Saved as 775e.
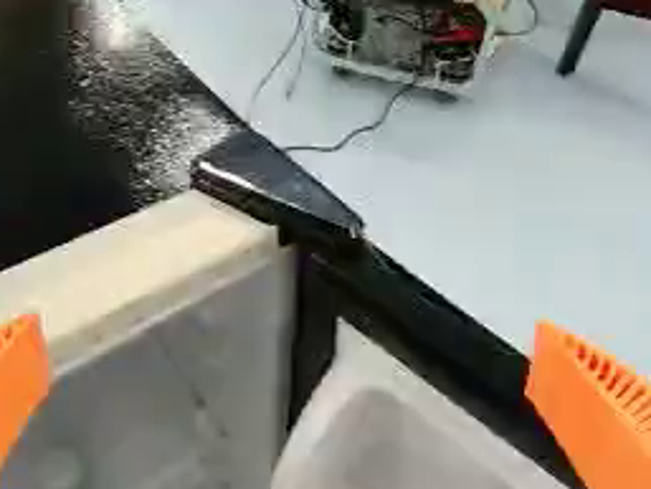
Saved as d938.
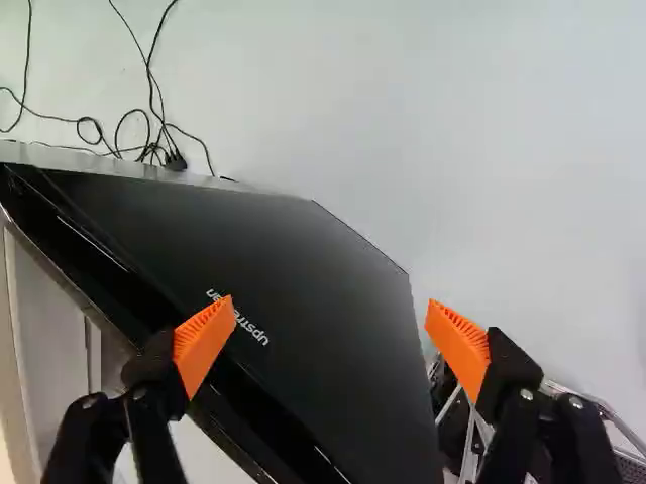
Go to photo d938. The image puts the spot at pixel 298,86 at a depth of 89 cm.
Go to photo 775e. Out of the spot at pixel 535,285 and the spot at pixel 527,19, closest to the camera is the spot at pixel 535,285.
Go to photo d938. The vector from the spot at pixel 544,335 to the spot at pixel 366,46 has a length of 115 cm.
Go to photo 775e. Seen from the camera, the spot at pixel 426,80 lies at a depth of 169 cm.
